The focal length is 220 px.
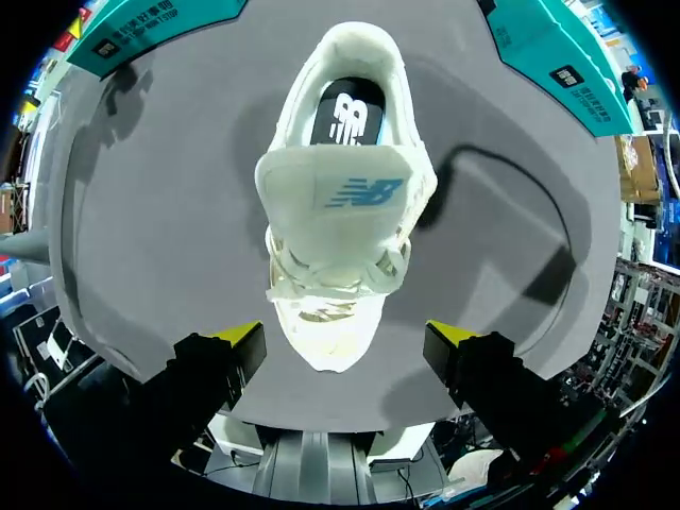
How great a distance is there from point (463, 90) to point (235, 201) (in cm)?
30.1

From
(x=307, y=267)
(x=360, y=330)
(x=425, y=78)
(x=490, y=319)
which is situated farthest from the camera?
(x=490, y=319)

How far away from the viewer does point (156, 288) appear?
8.57 inches

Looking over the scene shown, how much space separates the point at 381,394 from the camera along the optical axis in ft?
0.84

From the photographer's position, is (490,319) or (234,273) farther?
(490,319)

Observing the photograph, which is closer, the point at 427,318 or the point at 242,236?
the point at 242,236

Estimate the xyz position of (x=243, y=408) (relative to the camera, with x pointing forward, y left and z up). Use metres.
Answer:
(0.250, 0.154, -0.250)

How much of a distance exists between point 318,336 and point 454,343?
0.391ft

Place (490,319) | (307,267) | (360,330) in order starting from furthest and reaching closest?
1. (490,319)
2. (360,330)
3. (307,267)

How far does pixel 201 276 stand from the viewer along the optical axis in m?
0.22

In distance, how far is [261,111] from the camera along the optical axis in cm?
19.8

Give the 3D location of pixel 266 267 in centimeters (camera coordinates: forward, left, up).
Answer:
(22.3, 8.2, -2.3)

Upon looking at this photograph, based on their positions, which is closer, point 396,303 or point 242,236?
point 242,236

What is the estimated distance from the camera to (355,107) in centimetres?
16.6

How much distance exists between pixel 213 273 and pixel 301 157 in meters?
0.20

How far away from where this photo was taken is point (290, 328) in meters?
0.18

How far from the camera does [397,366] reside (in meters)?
0.25

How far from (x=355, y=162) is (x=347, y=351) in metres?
0.15

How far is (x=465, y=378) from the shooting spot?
2.54 inches

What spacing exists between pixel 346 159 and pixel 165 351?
36.6 cm

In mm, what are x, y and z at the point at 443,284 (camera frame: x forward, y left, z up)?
(238, -113, -45)

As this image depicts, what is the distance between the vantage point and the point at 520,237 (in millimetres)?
238

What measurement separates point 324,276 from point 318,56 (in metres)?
0.15
